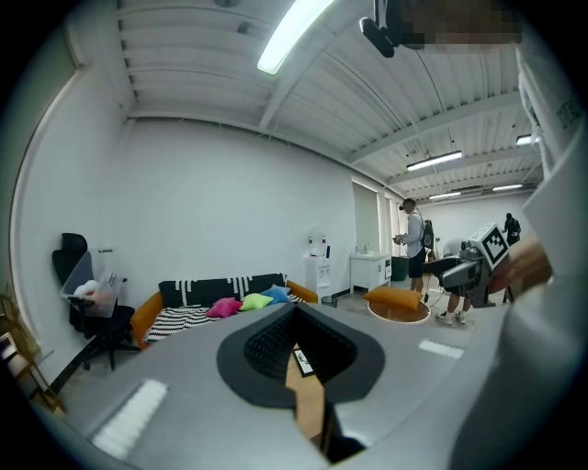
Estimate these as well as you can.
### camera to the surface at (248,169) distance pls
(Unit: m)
1.737 m

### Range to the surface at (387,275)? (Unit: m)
2.649 m

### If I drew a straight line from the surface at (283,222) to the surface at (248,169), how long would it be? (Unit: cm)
89.0 cm

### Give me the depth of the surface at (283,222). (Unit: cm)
196.7 cm

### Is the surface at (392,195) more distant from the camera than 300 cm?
yes

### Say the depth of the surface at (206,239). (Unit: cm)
144.1 cm

